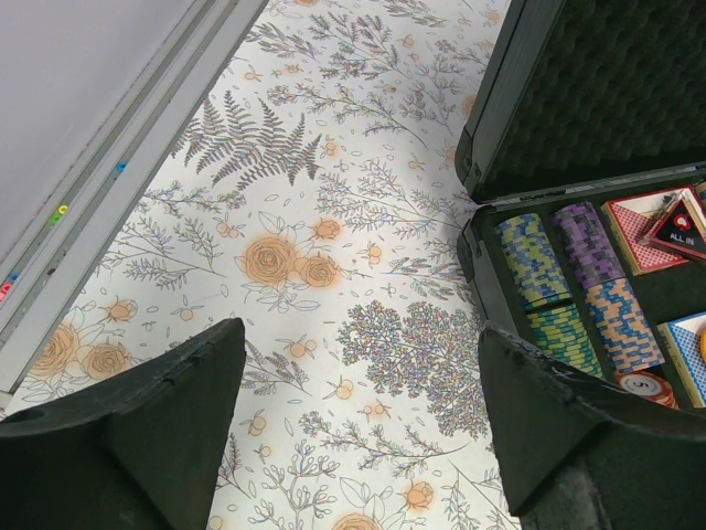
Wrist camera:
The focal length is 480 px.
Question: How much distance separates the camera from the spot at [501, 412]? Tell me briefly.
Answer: Looks like 121 mm.

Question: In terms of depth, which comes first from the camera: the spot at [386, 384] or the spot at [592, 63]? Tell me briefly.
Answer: The spot at [592, 63], by the look of it.

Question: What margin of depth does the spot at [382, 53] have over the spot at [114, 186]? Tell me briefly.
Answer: Around 75 mm, I think.

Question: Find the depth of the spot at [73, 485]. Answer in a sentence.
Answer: It's 63 mm away.

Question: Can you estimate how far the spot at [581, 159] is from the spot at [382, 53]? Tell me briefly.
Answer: roughly 229 mm

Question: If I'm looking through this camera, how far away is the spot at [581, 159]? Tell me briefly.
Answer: About 391 mm.

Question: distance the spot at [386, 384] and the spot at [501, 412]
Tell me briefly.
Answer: Best guess: 254 mm.

